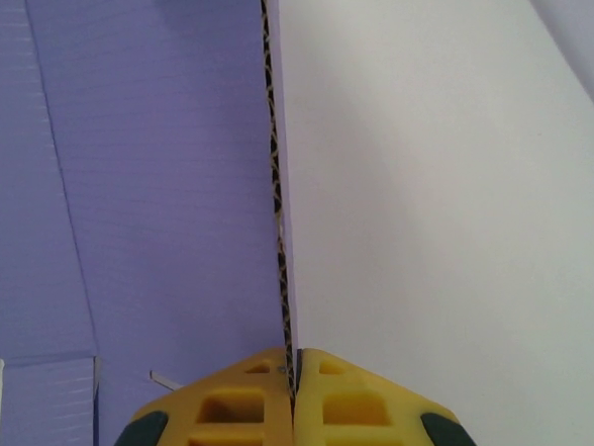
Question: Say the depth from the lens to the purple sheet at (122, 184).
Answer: 14.4 cm

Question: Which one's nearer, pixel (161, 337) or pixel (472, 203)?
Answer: Pixel (161, 337)

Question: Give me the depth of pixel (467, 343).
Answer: 25.7 cm

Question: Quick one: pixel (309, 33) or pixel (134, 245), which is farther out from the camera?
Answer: Pixel (309, 33)

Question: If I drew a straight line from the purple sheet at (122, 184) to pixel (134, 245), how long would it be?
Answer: 2.3 cm

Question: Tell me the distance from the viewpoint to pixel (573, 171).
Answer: 35.4 cm

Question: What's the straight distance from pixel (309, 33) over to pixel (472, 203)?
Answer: 17.4 cm

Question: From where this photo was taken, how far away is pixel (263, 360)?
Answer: 8.4 cm

